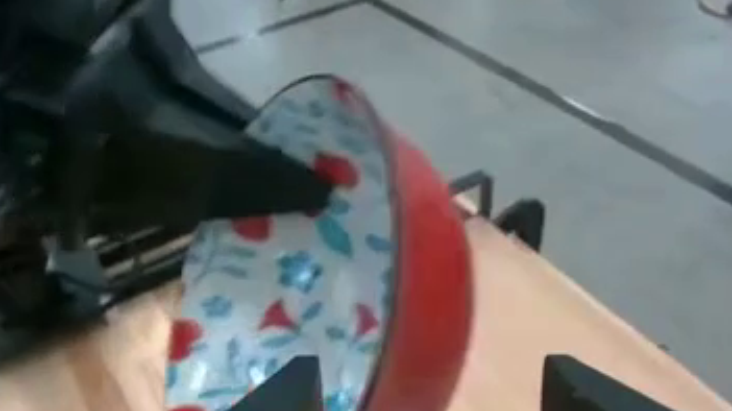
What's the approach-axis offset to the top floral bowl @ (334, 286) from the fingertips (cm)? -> The top floral bowl is 10.6 cm ahead.
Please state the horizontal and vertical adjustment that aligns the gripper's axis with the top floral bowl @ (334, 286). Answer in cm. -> The gripper should go 2.1 cm left and 2.8 cm down.
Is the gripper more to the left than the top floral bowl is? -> No.
